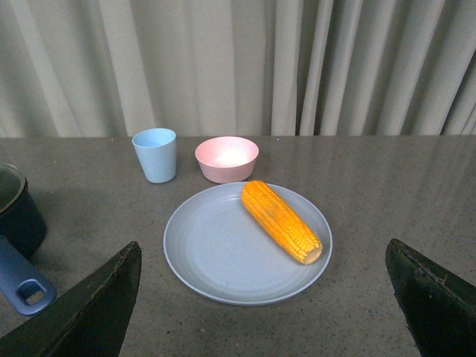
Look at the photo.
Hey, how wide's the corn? The physical width of the corn comes out to 4.5cm.
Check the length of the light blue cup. Physically, the light blue cup is about 10.3cm in length.
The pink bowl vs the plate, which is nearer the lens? Of the pink bowl and the plate, the shallower in depth is the plate.
